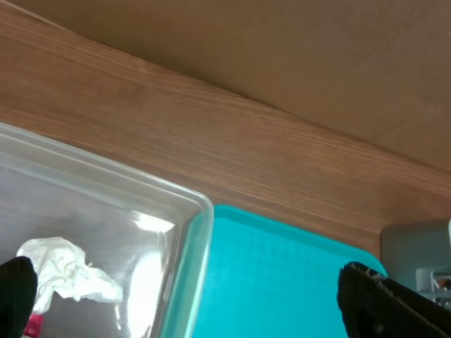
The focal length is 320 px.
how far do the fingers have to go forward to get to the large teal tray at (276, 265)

25.2 cm

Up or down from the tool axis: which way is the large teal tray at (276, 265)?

Down

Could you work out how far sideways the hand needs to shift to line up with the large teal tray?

Right 11.8 cm

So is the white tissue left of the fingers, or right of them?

Left

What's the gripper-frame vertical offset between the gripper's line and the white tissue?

Down 17.5 cm

